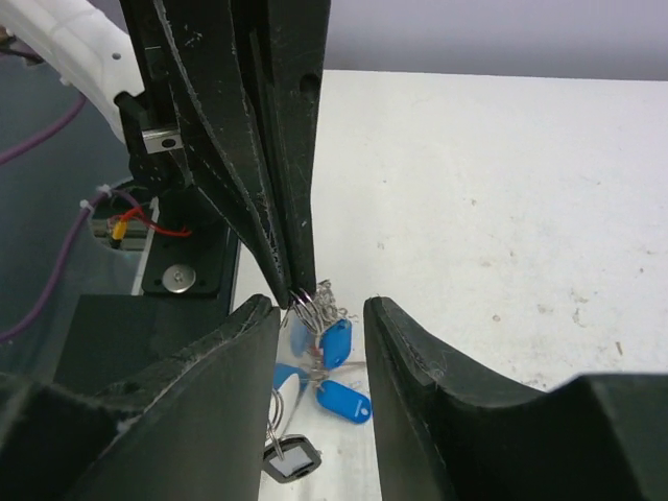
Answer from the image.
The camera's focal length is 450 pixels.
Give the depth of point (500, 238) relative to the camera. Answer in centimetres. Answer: 46.6 centimetres from the camera.
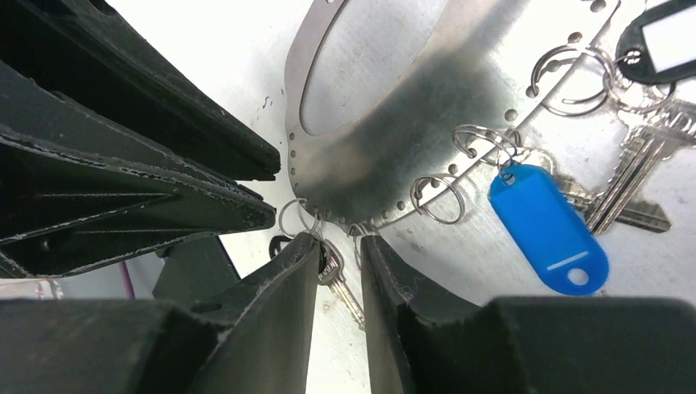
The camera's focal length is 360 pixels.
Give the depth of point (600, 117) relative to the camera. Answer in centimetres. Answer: 11.2 centimetres from the camera.
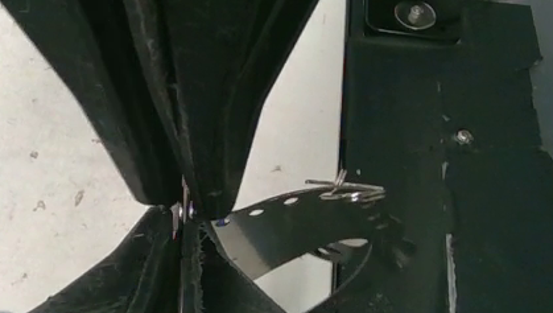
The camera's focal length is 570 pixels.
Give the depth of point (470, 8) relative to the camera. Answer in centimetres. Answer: 45.8 centimetres from the camera.
